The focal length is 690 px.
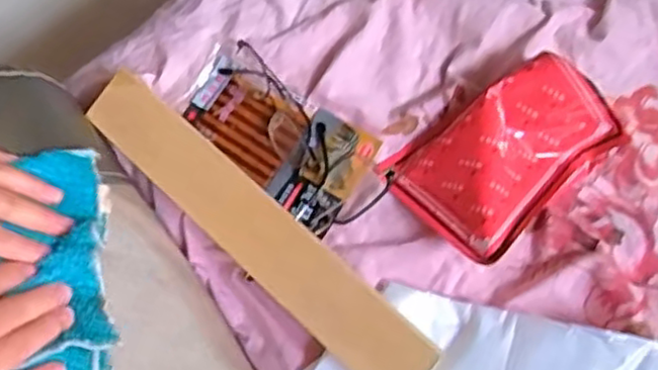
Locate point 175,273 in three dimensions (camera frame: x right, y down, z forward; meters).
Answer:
(-0.113, 0.065, 0.510)

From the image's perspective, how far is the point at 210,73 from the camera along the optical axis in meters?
0.59

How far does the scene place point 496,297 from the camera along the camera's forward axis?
521mm

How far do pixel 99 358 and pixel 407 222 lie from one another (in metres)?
0.25

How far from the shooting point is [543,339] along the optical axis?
1.607ft

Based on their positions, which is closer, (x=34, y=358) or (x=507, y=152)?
(x=34, y=358)

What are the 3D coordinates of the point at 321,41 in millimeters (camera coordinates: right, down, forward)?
(-6, -121, 588)

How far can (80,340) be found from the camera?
1.354 feet

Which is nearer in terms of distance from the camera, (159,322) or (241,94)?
(159,322)

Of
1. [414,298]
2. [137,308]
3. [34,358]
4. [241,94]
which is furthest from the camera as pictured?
[241,94]

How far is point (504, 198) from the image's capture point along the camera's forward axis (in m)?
0.51

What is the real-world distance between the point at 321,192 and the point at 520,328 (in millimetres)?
181

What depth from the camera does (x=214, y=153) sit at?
0.54 metres

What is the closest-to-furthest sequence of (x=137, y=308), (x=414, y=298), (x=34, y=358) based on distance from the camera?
(x=34, y=358), (x=137, y=308), (x=414, y=298)

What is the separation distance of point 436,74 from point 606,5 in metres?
0.16

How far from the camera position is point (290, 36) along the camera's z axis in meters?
0.59

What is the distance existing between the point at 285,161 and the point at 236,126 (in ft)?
0.17

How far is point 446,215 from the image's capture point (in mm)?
520

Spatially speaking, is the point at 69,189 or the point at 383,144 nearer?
the point at 69,189

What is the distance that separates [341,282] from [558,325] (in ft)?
0.51

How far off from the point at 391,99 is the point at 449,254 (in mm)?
138

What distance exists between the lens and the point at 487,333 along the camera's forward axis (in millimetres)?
501

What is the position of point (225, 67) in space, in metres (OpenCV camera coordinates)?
(-0.088, -0.100, 0.586)
